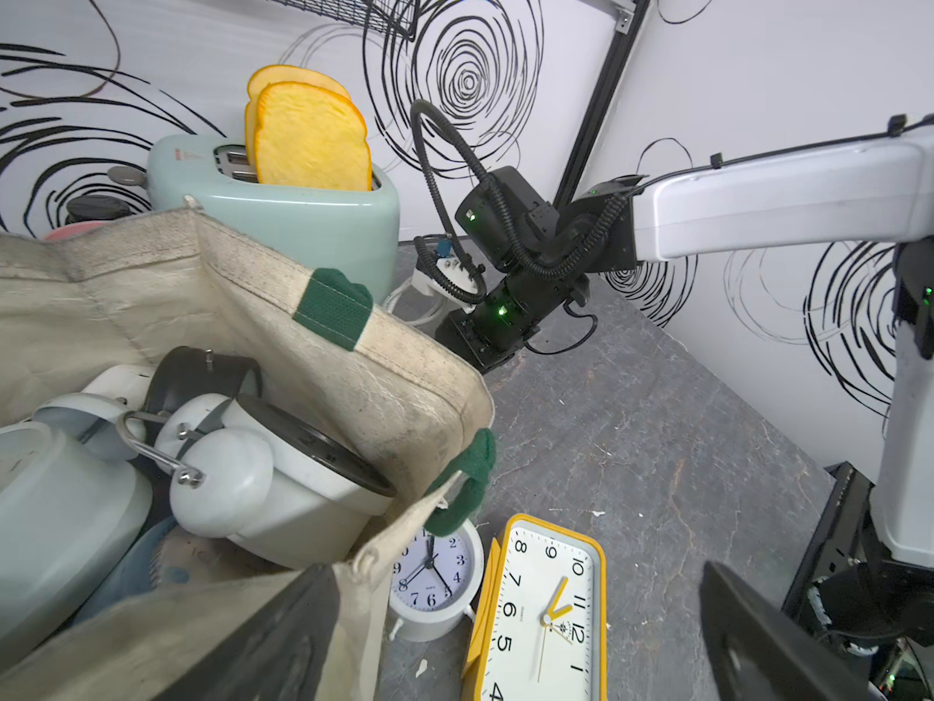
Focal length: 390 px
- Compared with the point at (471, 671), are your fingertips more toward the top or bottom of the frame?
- top
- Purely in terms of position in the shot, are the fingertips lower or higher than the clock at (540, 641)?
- higher
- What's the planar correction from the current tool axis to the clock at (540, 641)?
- right by 0.02 metres; down by 0.24 metres
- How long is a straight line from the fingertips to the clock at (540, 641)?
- 0.26 metres
